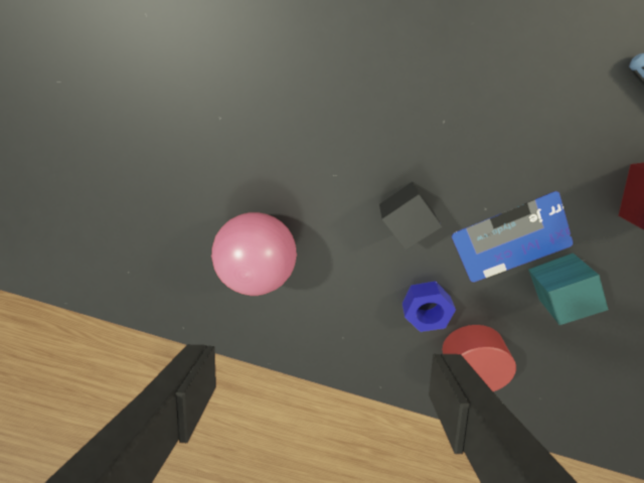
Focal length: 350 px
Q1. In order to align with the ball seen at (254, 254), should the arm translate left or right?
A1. Left

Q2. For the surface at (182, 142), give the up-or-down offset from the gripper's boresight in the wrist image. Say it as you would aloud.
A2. Up by eight centimetres

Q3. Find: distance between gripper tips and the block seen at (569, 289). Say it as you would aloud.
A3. Twenty-five centimetres

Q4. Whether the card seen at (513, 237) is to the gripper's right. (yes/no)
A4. Yes

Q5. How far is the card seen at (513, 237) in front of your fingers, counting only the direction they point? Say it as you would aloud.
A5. Nineteen centimetres

